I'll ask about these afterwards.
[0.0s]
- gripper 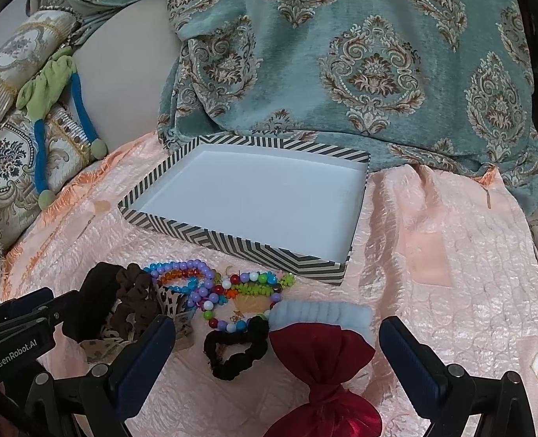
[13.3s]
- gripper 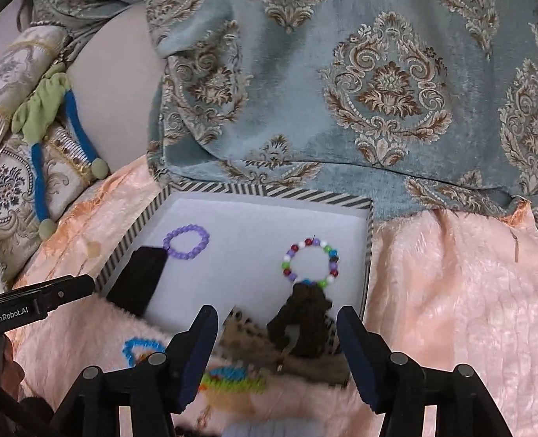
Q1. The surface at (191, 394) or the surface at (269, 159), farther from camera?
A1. The surface at (269, 159)

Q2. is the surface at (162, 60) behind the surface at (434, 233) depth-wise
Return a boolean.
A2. True

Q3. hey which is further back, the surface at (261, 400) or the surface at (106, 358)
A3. The surface at (106, 358)

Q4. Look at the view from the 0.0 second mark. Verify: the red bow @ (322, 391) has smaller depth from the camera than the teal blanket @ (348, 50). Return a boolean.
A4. True

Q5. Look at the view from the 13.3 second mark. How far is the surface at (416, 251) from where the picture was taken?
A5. Approx. 9.7 in

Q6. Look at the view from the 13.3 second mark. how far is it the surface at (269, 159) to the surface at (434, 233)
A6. Approx. 11.2 in

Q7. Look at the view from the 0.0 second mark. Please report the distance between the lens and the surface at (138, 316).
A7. Approx. 7.3 in

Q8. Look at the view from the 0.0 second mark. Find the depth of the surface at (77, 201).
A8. Approx. 16.5 in

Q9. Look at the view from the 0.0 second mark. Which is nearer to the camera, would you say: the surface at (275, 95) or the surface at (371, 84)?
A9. The surface at (371, 84)

